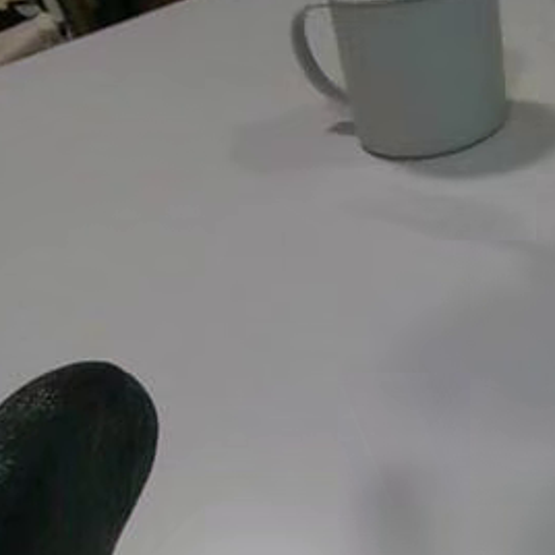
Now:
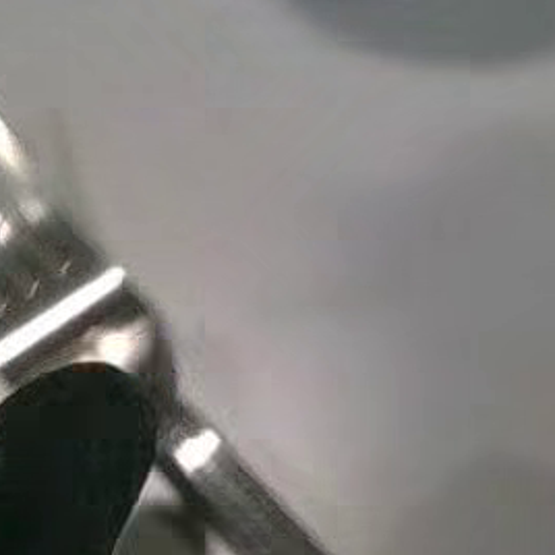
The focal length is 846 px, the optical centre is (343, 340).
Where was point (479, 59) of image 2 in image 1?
[499, 176]
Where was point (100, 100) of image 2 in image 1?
[346, 216]
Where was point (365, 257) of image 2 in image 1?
[465, 241]
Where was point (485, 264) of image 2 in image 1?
[513, 234]
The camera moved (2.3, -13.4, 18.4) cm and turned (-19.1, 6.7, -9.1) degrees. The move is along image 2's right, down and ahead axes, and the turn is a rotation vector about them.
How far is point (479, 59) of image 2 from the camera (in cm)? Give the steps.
In image 1: (499, 176)
Lens distortion: small
Corrected for the turn = (499, 176) rotated by (19.1, -6.7, 9.1) degrees = (462, -119)
Disparity in y = -119 - 59 = -178 px
Pixels from centre = -119 - 340 = -459 px
Depth = (focal length · move down - pixels from centre · move ahead) / disparity = (846 · (-13.4) - (-459) · 18.4) / (-178) = (-11336.4 - (-8445.6)) / (-178) = -2890.8 / (-178) = 16.2 cm
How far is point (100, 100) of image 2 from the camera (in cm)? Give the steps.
In image 1: (346, 216)
Lens distortion: small
Corrected for the turn = (346, 216) rotated by (19.1, -6.7, 9.1) degrees = (287, -106)
Disparity in y = -106 - 100 = -206 px
Pixels from centre = -106 - 340 = -446 px
Depth = (focal length · move down - pixels from centre · move ahead) / disparity = (846 · (-13.4) - (-446) · 18.4) / (-206) = (-11336.4 - (-8206.4)) / (-206) = -3130 / (-206) = 15.2 cm
